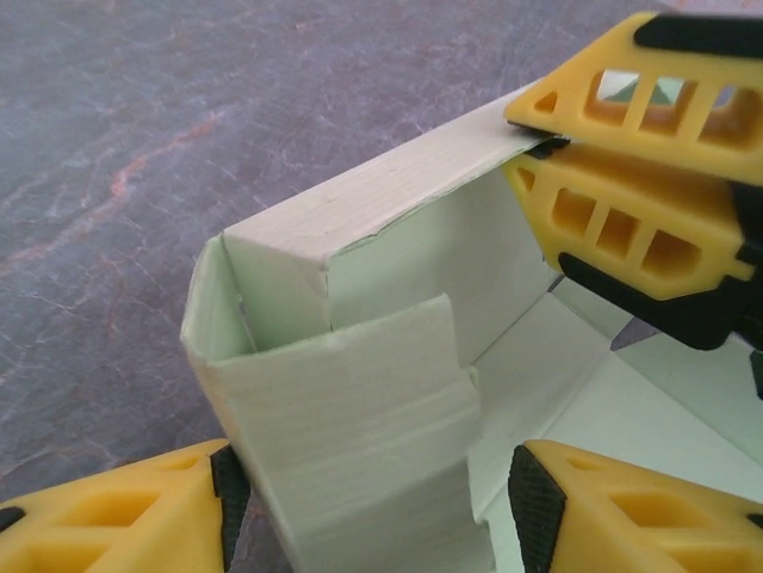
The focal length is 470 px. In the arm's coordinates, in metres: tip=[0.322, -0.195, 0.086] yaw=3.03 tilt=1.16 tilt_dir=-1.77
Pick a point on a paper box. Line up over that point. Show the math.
Paper box: pixel (379, 340)
Going straight down, the gripper lands at: (381, 461)
Error right in the picture ≈ -0.006 m
Error up in the picture ≈ 0.007 m
Picture right, in the arm's axes = (cos(yaw), sin(yaw)) = (cos(3.03), sin(3.03)) = (-0.994, 0.111)
Picture up, in the arm's axes = (-sin(yaw), cos(yaw)) = (-0.111, -0.994)
Move = error right × picture right + error up × picture up = -0.006 × (-0.994, 0.111) + 0.007 × (-0.111, -0.994) = (0.005, -0.008) m
Target = tip + move = (0.322, -0.195) + (0.005, -0.008) = (0.327, -0.203) m
Distance to move = √(0.005² + (-0.008)²) = 0.009 m
Lined up before moving (within 0.02 m)? 0.009 < 0.02, so yes
